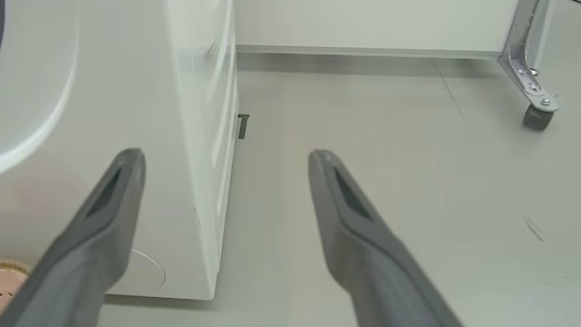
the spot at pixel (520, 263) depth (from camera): 0.618 m
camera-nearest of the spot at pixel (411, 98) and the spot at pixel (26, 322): the spot at pixel (26, 322)
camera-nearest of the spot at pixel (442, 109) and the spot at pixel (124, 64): the spot at pixel (124, 64)
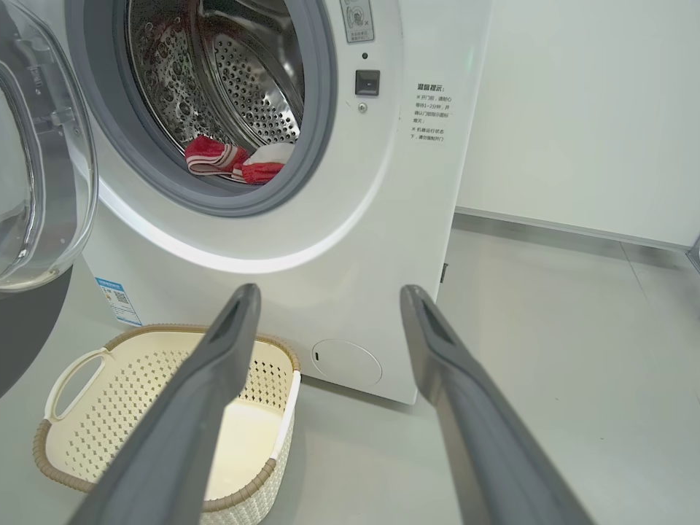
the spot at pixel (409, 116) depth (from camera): 0.295 m
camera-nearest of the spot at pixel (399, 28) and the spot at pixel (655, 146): the spot at pixel (399, 28)
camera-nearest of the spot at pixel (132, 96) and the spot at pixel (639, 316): the spot at pixel (132, 96)
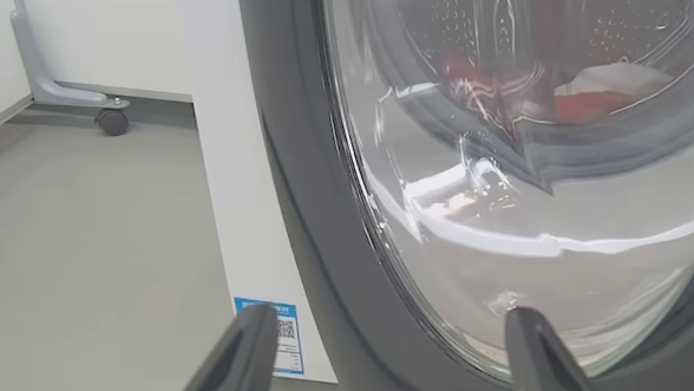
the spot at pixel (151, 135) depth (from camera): 1.166 m
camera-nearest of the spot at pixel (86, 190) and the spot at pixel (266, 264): the spot at pixel (266, 264)
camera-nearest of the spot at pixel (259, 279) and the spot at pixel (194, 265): the spot at pixel (259, 279)
